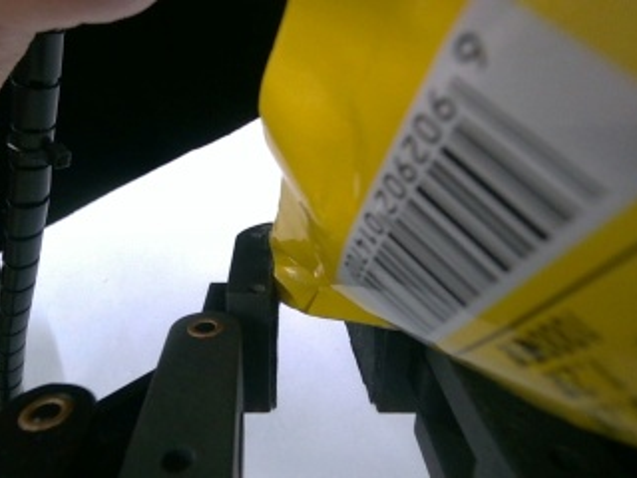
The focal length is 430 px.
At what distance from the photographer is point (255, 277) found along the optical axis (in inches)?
3.27

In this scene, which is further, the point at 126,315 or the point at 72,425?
the point at 126,315

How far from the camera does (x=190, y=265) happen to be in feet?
0.938

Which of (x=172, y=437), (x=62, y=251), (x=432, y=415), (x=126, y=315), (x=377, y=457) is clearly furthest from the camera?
(x=62, y=251)

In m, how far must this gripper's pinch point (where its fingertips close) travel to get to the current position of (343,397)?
0.128

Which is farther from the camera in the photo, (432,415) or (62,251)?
(62,251)

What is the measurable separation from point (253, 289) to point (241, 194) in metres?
0.254

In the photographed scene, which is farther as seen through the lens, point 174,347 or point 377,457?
point 377,457

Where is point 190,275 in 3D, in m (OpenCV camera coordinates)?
(-0.085, 0.024, 0.281)

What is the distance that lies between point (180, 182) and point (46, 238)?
0.377 ft

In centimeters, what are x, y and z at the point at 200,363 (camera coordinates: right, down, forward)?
(-1.8, 1.8, 6.3)

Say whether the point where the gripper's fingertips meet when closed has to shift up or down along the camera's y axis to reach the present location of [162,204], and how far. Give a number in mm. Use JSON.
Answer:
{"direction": "up", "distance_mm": 34}

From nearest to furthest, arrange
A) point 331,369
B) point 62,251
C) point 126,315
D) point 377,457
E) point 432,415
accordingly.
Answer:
point 432,415 → point 377,457 → point 331,369 → point 126,315 → point 62,251

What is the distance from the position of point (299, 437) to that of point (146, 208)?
21.4 centimetres

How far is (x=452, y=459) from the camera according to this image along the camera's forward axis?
0.071m

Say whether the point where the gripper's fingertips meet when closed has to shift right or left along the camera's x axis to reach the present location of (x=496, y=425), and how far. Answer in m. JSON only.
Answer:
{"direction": "right", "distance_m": 0.025}

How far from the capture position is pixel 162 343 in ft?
0.819

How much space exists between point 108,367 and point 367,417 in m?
0.151

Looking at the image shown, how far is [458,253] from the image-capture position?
0.056 m

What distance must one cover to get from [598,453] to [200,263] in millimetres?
258

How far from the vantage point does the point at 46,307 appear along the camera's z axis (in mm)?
279

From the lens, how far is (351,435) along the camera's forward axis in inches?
8.06

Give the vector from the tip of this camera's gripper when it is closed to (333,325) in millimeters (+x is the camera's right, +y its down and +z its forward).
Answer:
(10, 42, 132)

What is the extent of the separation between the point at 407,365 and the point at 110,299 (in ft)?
0.813

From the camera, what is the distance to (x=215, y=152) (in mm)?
365

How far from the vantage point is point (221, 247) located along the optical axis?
293mm

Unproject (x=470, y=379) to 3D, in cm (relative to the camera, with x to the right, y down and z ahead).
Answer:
(2.2, 2.1, 6.6)
